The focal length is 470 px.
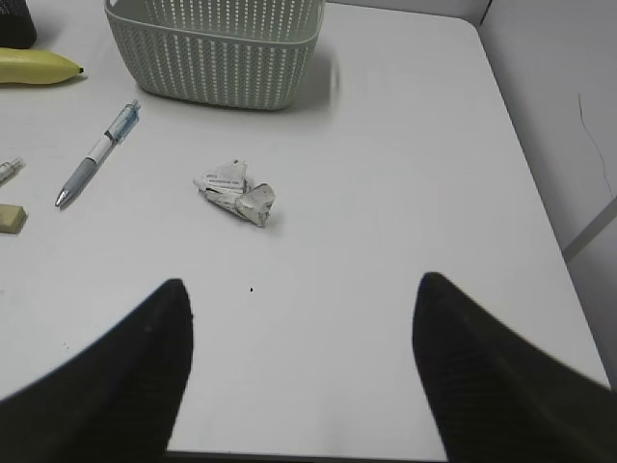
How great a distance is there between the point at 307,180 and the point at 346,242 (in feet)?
0.257

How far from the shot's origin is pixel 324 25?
25.18 inches

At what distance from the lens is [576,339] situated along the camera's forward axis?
38.5 centimetres

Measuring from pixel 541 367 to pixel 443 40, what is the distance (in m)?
0.646

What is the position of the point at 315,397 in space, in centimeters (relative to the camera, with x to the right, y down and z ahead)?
(0.4, 12.9, 33.2)

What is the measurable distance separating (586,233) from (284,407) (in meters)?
0.328

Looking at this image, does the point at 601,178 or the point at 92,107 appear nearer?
the point at 601,178

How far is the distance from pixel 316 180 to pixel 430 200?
4.43 inches

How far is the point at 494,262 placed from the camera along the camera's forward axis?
0.422m

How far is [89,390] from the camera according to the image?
2.86 inches

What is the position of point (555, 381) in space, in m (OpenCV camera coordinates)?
(0.038, 0.026, 0.074)

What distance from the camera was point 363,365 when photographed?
351mm

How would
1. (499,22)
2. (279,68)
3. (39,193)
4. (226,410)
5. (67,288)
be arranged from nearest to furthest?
(226,410), (67,288), (39,193), (279,68), (499,22)

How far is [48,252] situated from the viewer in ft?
1.239

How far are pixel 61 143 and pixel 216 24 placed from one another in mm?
239

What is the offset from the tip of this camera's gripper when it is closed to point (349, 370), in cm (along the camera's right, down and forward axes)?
(3.0, 9.0, 22.6)

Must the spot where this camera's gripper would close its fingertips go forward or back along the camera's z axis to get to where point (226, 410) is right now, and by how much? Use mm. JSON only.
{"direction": "forward", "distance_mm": 200}

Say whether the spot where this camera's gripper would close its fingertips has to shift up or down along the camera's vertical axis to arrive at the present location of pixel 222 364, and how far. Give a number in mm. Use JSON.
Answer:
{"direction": "down", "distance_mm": 82}

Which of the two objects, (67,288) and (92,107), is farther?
(92,107)

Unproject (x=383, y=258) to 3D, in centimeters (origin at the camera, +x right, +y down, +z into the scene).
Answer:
(6.3, 4.0, 41.1)

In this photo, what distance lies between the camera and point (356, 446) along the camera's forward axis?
31.6 centimetres

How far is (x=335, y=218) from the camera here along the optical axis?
43.3cm

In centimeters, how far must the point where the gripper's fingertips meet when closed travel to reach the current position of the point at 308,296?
26.2

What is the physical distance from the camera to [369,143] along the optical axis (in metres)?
0.502

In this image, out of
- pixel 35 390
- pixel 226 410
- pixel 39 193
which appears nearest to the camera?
pixel 35 390

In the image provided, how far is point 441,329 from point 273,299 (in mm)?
283

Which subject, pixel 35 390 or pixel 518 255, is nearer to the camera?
pixel 35 390
